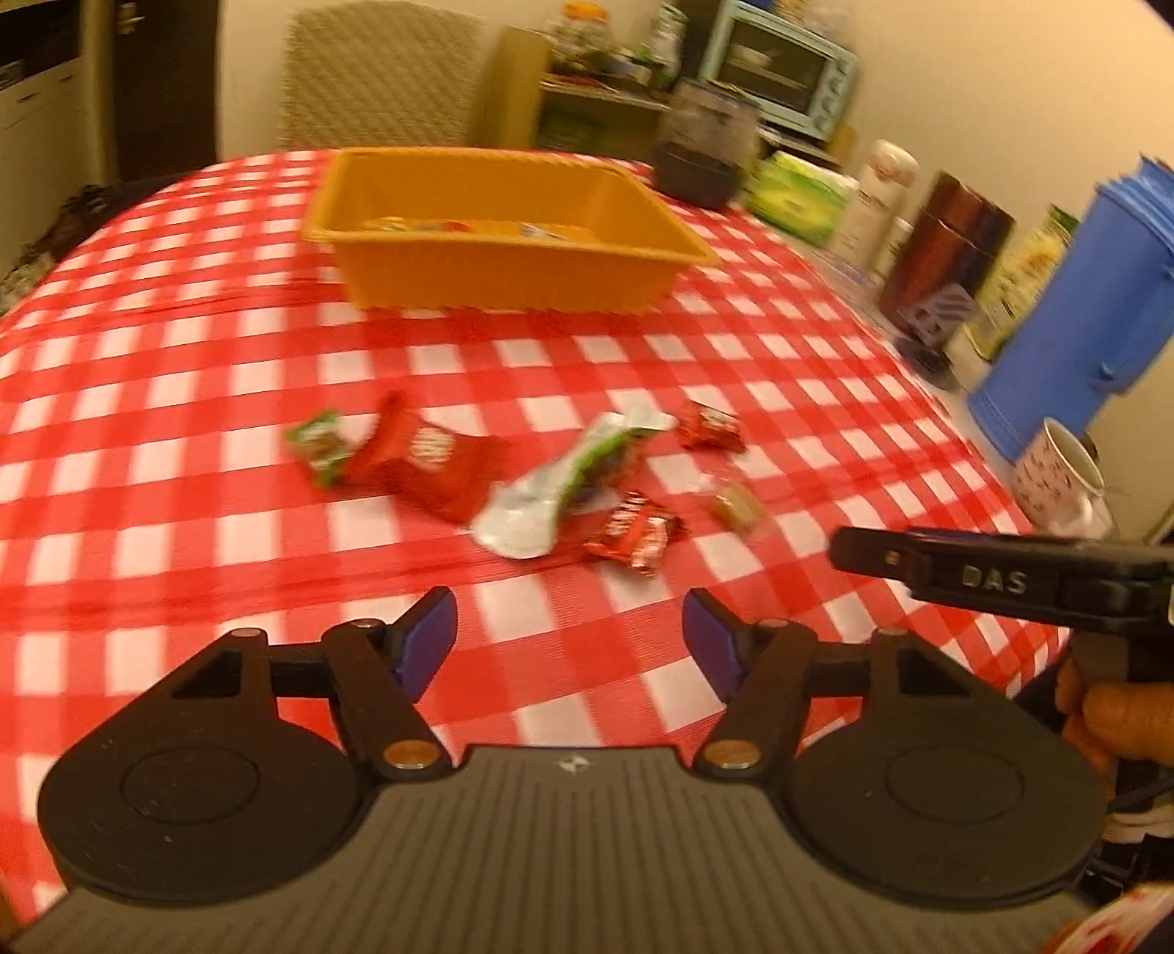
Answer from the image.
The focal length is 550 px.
To grasp the red foil candy at (637, 531), the gripper must open about 0.030 metres.
Looking through the camera, the orange tray is about 0.323 metres away.
Seen from the camera, the red foil candy at (637, 531) lies at a depth of 0.246 metres.
